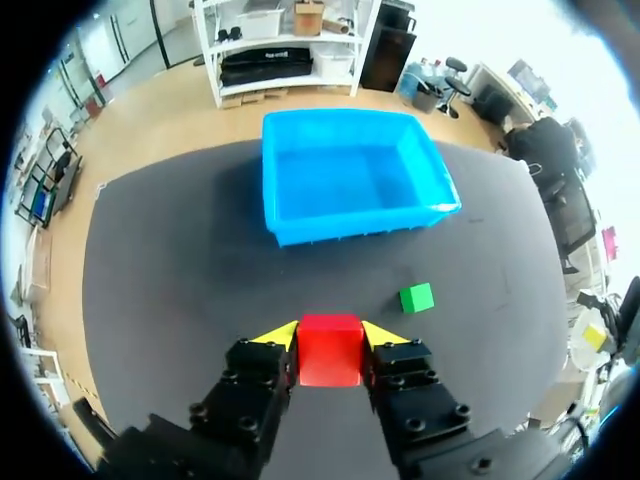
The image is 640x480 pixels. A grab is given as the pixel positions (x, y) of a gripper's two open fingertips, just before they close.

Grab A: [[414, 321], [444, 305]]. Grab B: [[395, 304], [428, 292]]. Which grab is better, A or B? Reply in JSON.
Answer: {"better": "B", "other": "slips"}

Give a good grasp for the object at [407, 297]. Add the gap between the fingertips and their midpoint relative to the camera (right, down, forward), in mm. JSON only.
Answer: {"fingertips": [[399, 318], [422, 278]], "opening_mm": 61, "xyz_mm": [102, 67, 243]}

